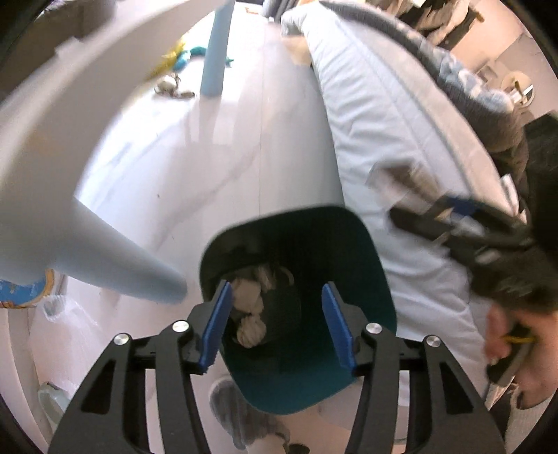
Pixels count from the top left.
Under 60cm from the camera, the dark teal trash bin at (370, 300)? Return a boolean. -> True
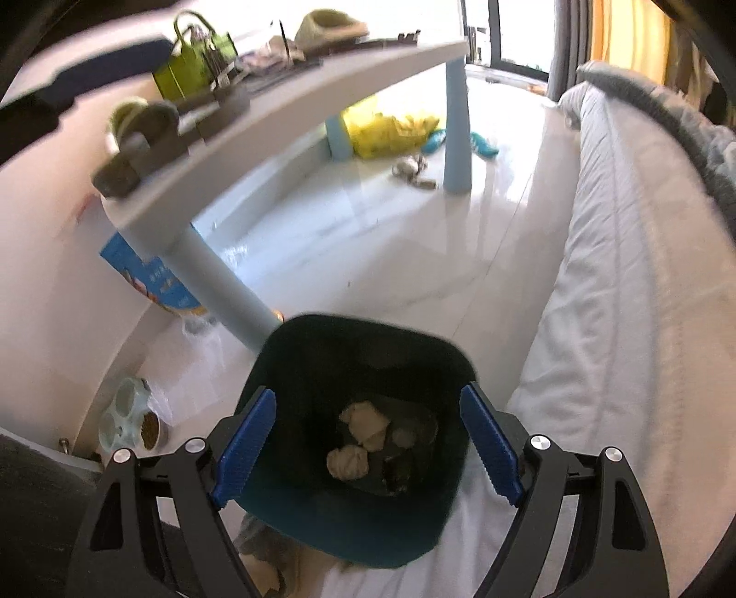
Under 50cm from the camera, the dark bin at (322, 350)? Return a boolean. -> True
